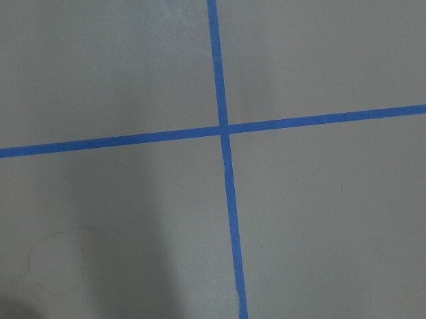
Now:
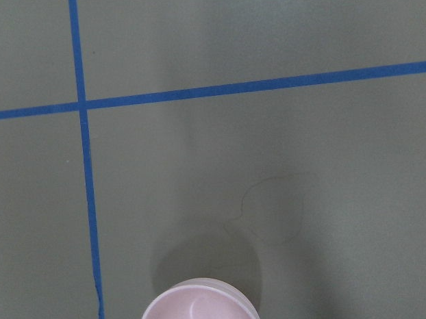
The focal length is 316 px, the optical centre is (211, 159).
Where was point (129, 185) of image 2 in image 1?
out of view
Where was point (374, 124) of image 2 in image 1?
[142, 178]
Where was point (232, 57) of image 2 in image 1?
[15, 116]
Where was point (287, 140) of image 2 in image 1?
[69, 193]
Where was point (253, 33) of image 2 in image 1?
[35, 96]
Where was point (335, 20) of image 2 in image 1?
[106, 89]
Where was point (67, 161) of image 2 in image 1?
out of view
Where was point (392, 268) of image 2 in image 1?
[164, 302]
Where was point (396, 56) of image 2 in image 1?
[156, 122]
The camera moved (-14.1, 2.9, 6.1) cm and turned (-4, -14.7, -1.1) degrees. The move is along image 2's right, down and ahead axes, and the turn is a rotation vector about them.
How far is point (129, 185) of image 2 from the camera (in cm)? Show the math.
Same point in image 1: out of view, so can't triangulate
Depth ≈ 36.0 cm
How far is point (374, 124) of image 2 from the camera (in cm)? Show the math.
Same point in image 1: (142, 178)
Lens distortion: small
With the camera's turn undone = (142, 178) rotated by (4, 14.7, 1.1) degrees = (224, 155)
Disparity in x = 224 − 374 = -150 px
Pixels from centre = 224 − 211 = 13 px
Depth = (focal length × move right − pixels from centre × move ahead) ÷ disparity = (316 × (-14.1) − 13 × 6.1) ÷ (-150) = (-4455.6 − 79.3) ÷ (-150) = -4534.9 ÷ (-150) = 30.2 cm
